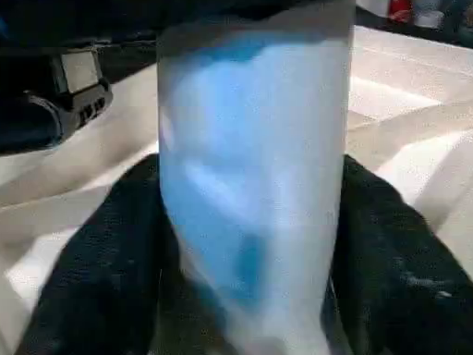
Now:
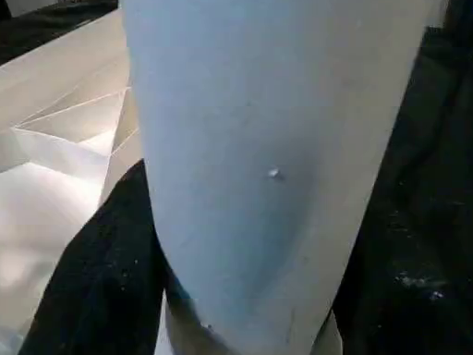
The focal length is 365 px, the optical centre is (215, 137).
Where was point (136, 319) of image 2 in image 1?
on the gripper
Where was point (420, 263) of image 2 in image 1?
on the gripper
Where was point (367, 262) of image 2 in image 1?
on the gripper
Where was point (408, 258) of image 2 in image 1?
on the gripper
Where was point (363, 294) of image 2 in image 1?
on the gripper
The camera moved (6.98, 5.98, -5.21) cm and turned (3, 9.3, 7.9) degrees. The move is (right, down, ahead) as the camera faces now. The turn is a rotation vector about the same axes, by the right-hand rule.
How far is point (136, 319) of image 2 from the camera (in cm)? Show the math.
In image 1: it moves with the camera, so can't triangulate
Depth ≈ 6.8 cm
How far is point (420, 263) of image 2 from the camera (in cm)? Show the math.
In image 1: it moves with the camera, so can't triangulate
Depth ≈ 6.2 cm
